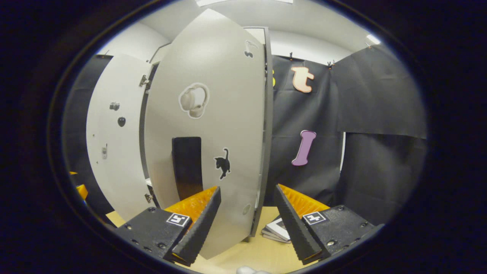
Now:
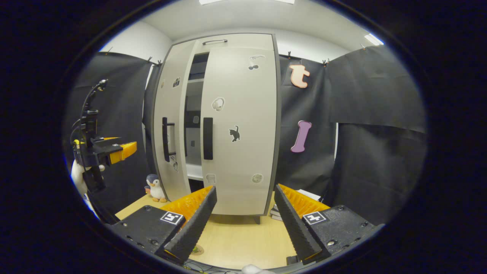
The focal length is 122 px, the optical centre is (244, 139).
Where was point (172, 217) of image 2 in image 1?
on the gripper
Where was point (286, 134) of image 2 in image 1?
[287, 145]
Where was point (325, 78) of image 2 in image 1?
[331, 81]
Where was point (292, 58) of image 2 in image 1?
[294, 59]
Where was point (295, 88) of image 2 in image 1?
[297, 93]
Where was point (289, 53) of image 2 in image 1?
[290, 54]
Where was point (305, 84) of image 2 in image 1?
[309, 88]
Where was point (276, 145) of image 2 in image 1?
[265, 166]
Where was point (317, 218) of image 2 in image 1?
on the gripper
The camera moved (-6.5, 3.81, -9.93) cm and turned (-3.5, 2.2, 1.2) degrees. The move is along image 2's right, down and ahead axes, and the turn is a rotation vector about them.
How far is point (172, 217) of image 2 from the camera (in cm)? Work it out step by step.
Same point in image 1: it moves with the camera, so can't triangulate
Estimated depth ≈ 6.0 cm
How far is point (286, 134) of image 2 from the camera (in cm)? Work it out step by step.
Same point in image 1: (287, 145)
Lens distortion: small
Without the rotation = (287, 145) rotated by (3.5, -2.2, -1.2) degrees = (282, 137)
Disparity in x = 282 - 286 = -4 px, too small to triangulate
Estimated depth ≈ 93.6 cm
